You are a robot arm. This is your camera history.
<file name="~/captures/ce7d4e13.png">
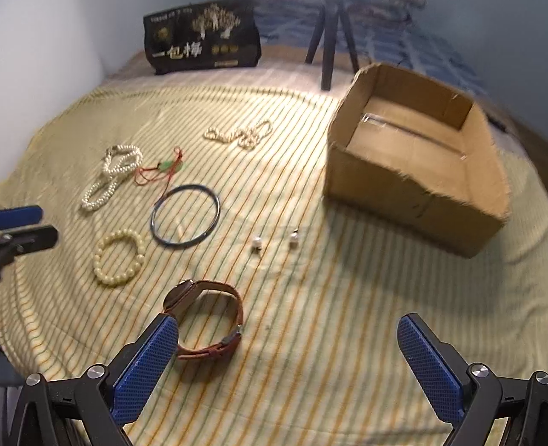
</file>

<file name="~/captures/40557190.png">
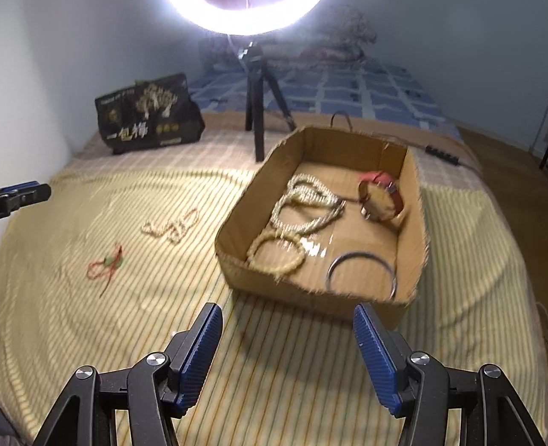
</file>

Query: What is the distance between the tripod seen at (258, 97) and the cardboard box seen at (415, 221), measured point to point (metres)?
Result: 0.309 m
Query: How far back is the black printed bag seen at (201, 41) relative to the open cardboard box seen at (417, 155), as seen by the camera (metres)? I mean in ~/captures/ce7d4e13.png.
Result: 0.134 m
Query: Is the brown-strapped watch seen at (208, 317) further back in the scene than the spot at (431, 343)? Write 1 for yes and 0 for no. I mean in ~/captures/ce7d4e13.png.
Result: 1
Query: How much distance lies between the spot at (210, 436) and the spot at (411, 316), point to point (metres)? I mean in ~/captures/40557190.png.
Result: 0.212 m
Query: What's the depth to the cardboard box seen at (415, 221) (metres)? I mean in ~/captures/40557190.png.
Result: 0.241 m
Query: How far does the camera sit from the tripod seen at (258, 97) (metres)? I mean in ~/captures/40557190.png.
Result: 0.398 m
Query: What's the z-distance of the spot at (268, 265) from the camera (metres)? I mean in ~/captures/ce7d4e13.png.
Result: 0.206 m
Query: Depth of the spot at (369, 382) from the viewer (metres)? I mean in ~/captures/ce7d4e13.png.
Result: 0.148 m
